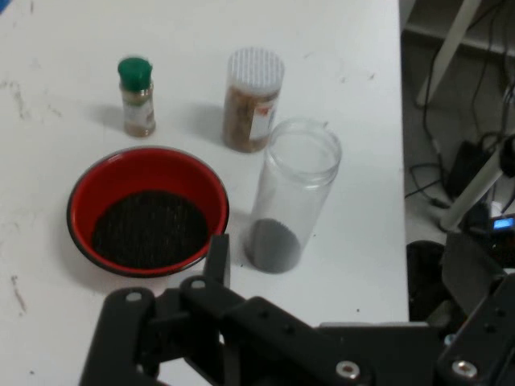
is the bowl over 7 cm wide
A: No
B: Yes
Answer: B: Yes
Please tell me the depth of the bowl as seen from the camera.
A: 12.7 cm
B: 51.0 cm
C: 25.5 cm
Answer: B: 51.0 cm
